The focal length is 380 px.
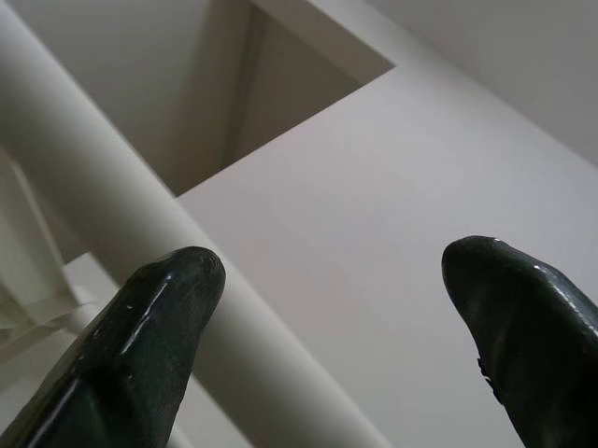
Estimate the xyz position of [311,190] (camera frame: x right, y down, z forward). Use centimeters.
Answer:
(3.1, -6.0, 80.6)

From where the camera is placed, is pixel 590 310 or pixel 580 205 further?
pixel 580 205

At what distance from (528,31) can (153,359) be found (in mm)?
1076

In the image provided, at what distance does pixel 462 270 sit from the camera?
0.09 m

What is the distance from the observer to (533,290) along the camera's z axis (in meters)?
0.07

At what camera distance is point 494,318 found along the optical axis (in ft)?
0.25

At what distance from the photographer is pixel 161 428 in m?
0.07

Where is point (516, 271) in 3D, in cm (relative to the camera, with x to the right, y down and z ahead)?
(4.3, 1.0, 7.4)

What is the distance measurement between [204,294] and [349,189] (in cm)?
73.7

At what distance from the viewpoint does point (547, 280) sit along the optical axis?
6.8cm

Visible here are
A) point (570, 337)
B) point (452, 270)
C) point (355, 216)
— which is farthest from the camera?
point (355, 216)

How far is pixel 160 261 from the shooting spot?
0.268 feet

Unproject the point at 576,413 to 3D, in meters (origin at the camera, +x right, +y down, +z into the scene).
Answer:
(0.044, 0.030, 0.058)

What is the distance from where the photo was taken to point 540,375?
65 mm

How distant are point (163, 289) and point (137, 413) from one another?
2.1cm

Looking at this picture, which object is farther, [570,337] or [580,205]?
[580,205]

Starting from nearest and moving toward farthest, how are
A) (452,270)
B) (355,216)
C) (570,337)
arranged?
(570,337), (452,270), (355,216)

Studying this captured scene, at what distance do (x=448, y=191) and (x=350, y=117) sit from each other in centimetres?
27.5

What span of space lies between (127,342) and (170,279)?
0.056 ft

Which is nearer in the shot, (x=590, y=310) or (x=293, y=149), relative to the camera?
(x=590, y=310)

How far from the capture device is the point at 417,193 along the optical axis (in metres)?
0.81

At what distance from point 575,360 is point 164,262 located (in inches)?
3.01

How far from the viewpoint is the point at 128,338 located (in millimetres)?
61
